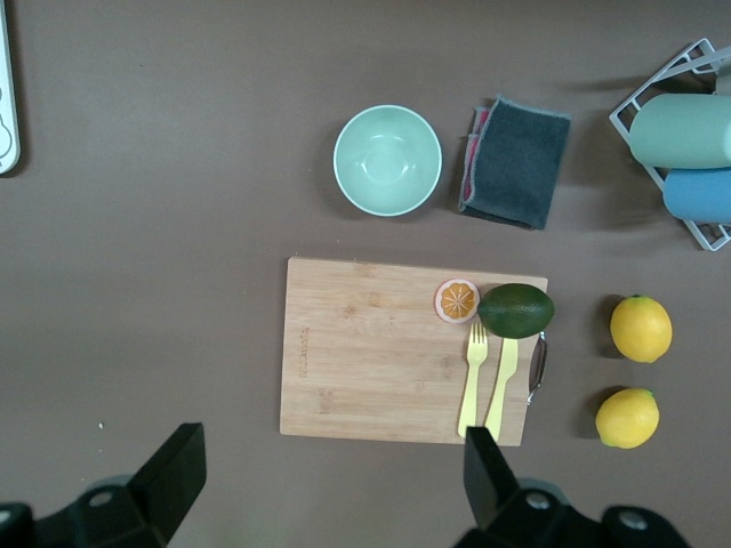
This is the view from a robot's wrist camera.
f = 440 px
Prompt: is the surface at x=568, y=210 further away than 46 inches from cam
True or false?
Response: false

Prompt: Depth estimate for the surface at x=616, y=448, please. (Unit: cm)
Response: 62.1 centimeters

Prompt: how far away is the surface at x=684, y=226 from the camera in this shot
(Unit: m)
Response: 0.570 meters

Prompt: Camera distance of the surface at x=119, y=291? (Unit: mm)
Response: 557 millimeters

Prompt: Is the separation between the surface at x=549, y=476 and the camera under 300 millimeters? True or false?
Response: false

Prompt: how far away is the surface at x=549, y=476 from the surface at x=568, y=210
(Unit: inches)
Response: 14.8 inches

